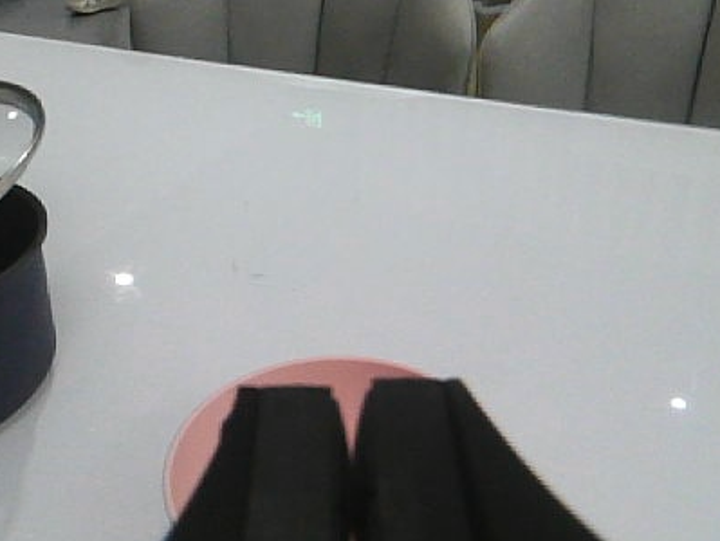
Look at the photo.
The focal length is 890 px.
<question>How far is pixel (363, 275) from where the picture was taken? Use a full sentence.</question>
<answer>From the lens, pixel (363, 275) is about 593 millimeters away.</answer>
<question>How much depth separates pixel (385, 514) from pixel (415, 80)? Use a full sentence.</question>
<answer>From the viewpoint, pixel (415, 80) is farther than pixel (385, 514) by approximately 1031 millimeters.</answer>
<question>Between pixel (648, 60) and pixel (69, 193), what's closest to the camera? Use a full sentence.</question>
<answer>Between pixel (69, 193) and pixel (648, 60), the nearer to the camera turns out to be pixel (69, 193).</answer>
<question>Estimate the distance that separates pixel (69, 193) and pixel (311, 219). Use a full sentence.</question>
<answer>Pixel (311, 219) lies at a distance from pixel (69, 193) of about 197 millimeters.</answer>
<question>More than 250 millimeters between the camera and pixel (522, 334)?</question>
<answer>Yes</answer>
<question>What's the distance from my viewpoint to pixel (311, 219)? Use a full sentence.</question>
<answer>Pixel (311, 219) is at a depth of 661 millimeters.</answer>
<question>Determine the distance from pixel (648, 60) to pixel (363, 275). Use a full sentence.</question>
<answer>The Euclidean distance from pixel (648, 60) to pixel (363, 275) measures 652 millimeters.</answer>
